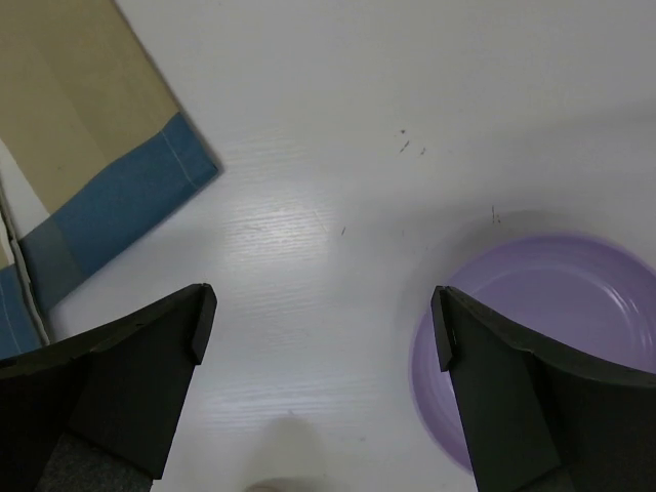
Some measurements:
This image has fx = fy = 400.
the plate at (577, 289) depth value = 30 cm
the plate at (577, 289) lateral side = right
